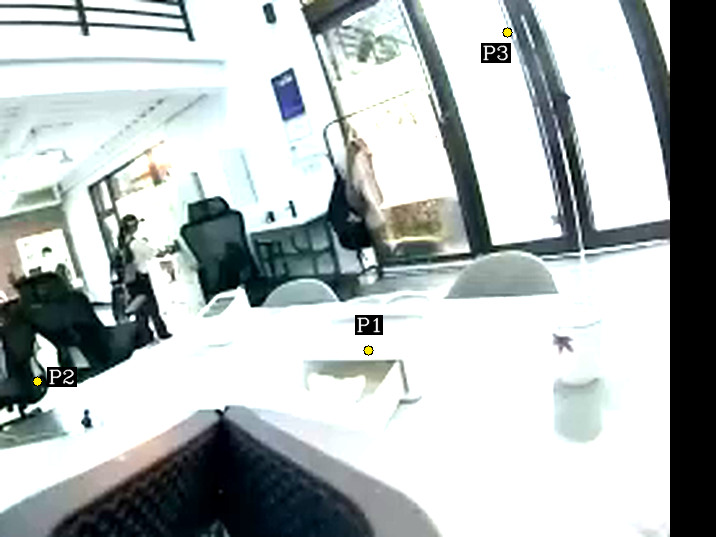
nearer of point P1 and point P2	point P1
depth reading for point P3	259 centimeters
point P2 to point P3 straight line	435 centimeters
